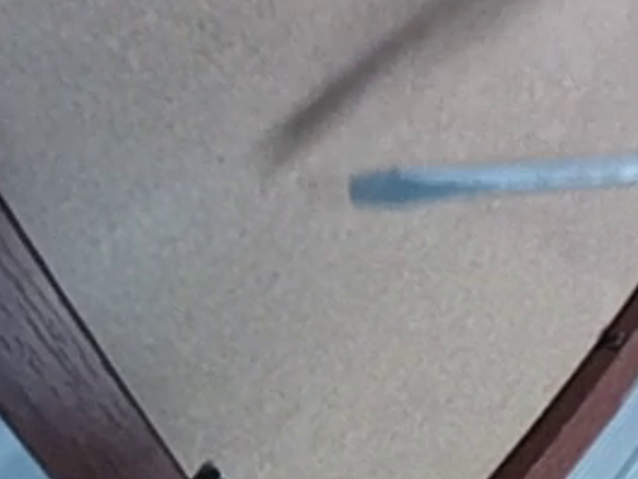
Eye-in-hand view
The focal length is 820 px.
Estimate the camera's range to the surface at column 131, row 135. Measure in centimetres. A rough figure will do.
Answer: 11 cm
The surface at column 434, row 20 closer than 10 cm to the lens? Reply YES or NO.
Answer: NO
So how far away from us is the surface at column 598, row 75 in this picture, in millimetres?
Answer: 181 mm
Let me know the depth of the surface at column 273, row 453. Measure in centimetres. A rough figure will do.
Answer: 13 cm
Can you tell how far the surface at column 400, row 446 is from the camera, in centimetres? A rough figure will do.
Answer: 16 cm
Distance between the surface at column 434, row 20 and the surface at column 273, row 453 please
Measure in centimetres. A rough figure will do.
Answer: 8 cm
